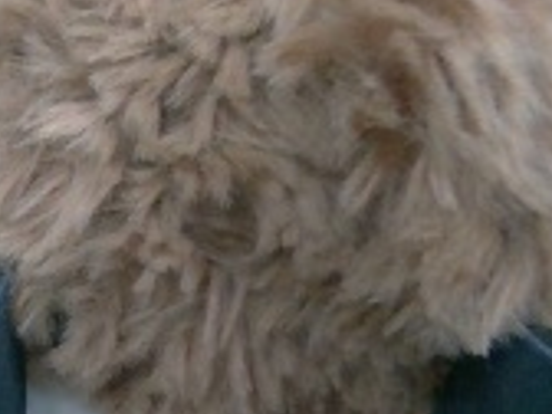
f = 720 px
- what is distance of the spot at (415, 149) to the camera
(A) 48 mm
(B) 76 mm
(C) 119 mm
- (B) 76 mm
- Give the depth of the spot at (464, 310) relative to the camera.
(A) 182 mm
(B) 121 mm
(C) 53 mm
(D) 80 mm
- (D) 80 mm
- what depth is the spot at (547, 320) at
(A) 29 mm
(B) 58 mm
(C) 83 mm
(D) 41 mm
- (C) 83 mm
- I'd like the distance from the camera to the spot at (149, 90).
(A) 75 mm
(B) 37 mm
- (A) 75 mm
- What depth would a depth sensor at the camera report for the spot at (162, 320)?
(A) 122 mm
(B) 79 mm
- (B) 79 mm
